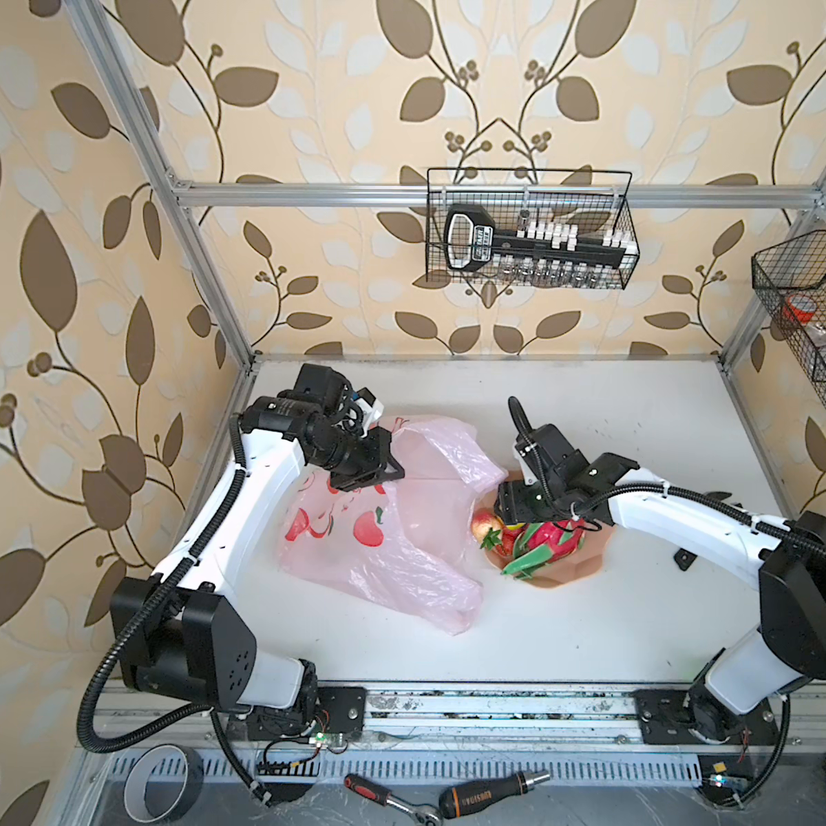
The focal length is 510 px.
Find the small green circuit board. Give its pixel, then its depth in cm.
(718, 772), 72.0 cm
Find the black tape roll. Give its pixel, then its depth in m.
(137, 776), 0.677 m
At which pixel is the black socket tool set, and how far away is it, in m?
(534, 250), 0.857 m
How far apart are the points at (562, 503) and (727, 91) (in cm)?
71.5
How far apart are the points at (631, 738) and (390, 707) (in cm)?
35.6
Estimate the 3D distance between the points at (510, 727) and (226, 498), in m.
0.55
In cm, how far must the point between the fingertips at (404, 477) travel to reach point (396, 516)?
7.1
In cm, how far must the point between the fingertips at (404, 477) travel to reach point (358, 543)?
11.9
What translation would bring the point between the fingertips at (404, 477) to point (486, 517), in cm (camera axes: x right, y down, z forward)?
13.1, 7.6, 6.4
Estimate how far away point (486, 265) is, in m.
0.89
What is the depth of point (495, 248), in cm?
86.7
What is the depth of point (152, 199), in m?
0.92
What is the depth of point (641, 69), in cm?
79.0
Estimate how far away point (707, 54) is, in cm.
77.4
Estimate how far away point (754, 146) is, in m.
0.87
